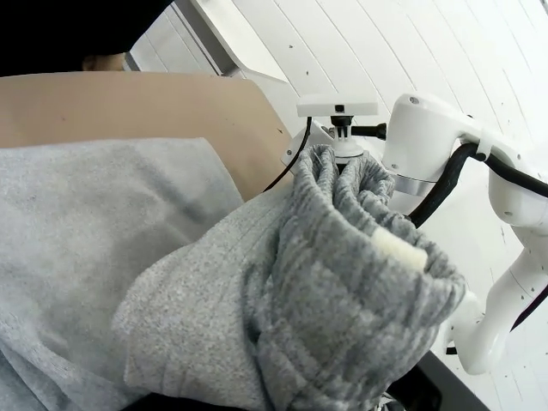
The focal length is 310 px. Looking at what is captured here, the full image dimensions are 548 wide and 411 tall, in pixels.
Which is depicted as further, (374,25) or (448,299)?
(374,25)

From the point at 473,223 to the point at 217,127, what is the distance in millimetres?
1808

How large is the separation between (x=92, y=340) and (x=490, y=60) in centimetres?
210.8

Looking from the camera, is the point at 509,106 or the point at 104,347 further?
the point at 509,106

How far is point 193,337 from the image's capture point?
8.2cm

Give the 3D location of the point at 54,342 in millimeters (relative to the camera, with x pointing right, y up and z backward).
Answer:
(-104, -65, -111)

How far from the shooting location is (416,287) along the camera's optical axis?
0.081m

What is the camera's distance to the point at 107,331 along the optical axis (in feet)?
0.461

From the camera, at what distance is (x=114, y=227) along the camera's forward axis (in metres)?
0.179

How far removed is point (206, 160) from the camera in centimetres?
31.5

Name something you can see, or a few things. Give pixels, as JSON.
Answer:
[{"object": "bunched waistband", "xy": [343, 284]}]

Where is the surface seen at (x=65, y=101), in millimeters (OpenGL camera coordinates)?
(-151, 76, -181)

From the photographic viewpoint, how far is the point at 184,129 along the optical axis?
309 millimetres

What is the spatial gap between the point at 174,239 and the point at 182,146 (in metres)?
0.105

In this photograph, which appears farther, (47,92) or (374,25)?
(374,25)

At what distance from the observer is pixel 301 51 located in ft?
5.177

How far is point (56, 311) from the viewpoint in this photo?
0.394 feet

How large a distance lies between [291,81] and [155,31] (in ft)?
3.043
